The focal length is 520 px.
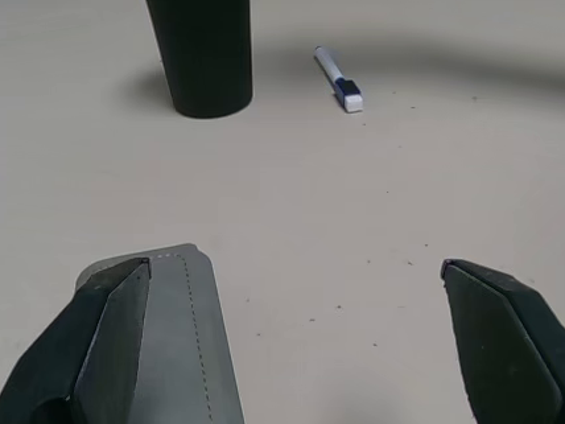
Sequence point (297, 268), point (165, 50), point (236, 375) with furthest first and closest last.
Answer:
point (165, 50)
point (297, 268)
point (236, 375)

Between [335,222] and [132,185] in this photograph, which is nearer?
[335,222]

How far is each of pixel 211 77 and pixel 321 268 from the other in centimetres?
17.4

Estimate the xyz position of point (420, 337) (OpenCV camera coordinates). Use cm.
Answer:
(5.5, 5.0, 20.5)

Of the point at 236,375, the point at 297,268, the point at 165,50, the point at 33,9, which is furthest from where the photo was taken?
the point at 33,9

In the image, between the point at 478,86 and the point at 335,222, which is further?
the point at 478,86

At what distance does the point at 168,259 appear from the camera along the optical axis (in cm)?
21.2

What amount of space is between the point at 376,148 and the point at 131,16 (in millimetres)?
387

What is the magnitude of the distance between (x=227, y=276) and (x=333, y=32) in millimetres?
332

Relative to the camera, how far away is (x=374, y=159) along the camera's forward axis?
12.39 inches

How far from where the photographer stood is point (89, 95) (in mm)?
417

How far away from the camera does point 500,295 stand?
0.321 ft

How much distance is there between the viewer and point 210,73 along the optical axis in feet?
1.148

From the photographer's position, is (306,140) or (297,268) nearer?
(297,268)

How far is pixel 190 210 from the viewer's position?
28.5cm

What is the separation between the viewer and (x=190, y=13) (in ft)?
1.057

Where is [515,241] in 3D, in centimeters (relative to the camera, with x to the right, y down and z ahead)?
(11.0, 1.4, 24.8)

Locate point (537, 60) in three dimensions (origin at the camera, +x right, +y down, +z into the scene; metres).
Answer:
(0.198, -0.117, 0.415)

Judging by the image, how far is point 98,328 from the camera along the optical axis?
0.089 meters

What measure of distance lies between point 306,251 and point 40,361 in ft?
0.587

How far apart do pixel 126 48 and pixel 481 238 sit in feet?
1.280

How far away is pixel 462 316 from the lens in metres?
0.112

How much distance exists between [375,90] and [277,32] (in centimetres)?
15.8
